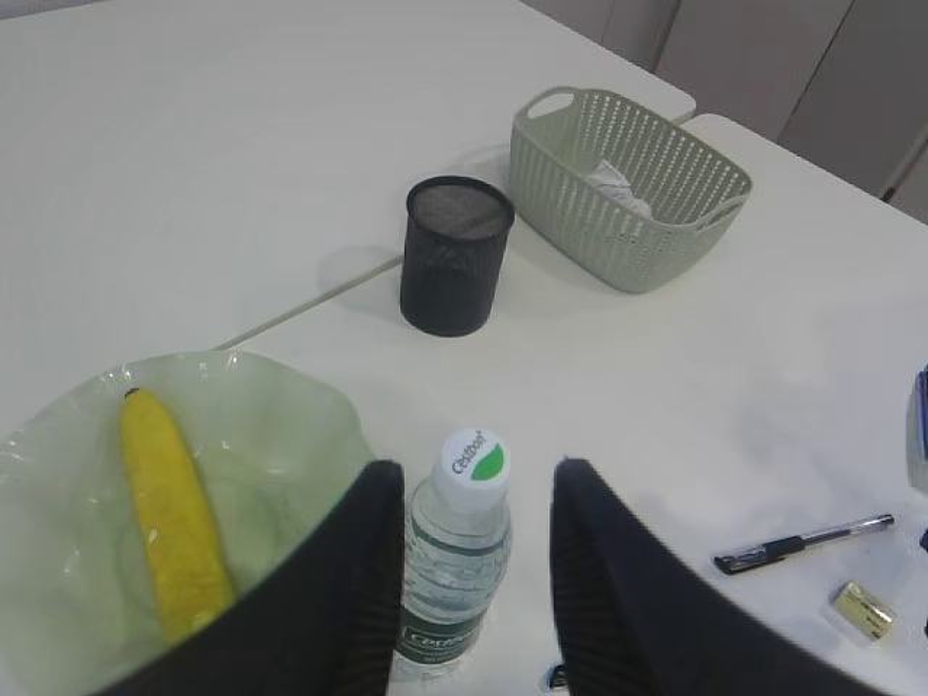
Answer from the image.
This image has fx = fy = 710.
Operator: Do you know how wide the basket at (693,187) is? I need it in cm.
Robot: 21.4 cm
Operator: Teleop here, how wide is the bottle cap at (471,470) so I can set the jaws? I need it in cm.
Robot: 3.0 cm
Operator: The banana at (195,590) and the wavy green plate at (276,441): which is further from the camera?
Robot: the wavy green plate
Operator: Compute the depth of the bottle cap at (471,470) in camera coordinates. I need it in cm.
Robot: 29.0 cm
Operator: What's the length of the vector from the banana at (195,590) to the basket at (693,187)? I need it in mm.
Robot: 562 mm
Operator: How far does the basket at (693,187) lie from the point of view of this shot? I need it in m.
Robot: 0.702 m
